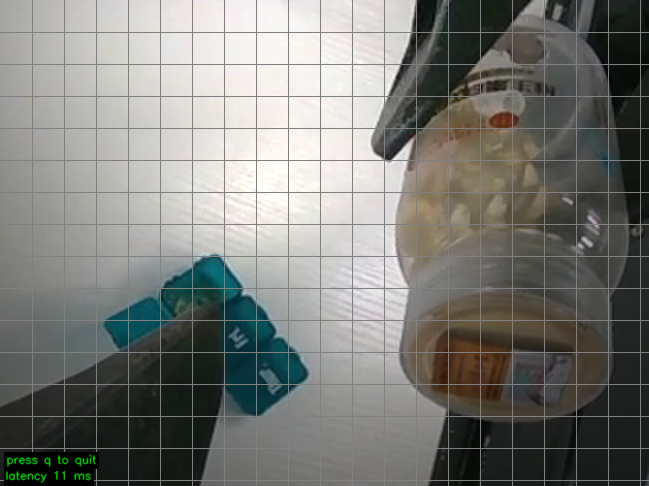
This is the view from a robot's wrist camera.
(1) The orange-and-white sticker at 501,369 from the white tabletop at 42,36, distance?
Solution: Approximately 0.411 meters.
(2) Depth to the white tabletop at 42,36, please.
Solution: 0.486 meters from the camera.
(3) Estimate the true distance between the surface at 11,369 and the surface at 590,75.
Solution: Straight line: 0.354 meters.
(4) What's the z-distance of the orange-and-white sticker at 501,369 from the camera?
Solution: The depth is 0.152 meters.
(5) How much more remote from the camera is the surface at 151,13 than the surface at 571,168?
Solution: Looks like 0.346 meters.
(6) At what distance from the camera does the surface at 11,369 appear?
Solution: About 0.444 meters.
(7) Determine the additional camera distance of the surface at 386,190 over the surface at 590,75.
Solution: The gap is 0.325 meters.
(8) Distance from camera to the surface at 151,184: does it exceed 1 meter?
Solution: Nope.
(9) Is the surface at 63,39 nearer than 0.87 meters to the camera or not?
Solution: Yep.
